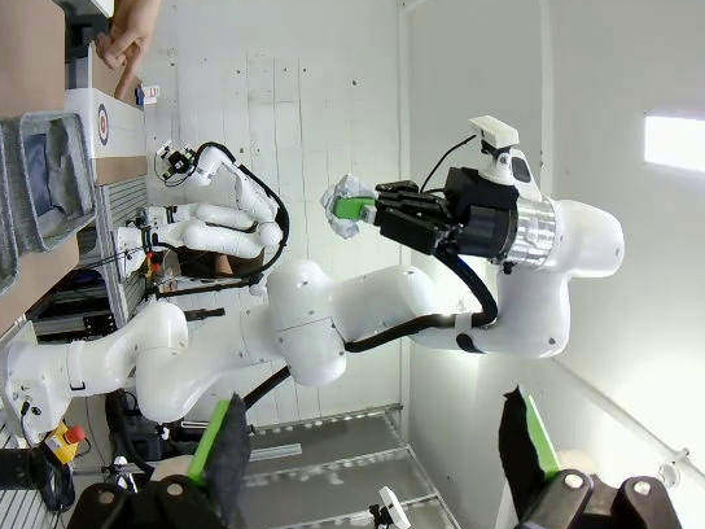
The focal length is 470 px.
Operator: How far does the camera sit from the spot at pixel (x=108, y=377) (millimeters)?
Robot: 804
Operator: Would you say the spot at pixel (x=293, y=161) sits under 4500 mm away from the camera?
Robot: Yes.
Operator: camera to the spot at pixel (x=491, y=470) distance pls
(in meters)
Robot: 2.994
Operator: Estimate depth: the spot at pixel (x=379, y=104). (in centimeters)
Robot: 364.5
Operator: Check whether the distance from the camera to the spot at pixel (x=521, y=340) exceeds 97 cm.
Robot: No.
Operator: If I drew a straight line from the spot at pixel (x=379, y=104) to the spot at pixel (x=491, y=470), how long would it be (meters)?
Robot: 2.910
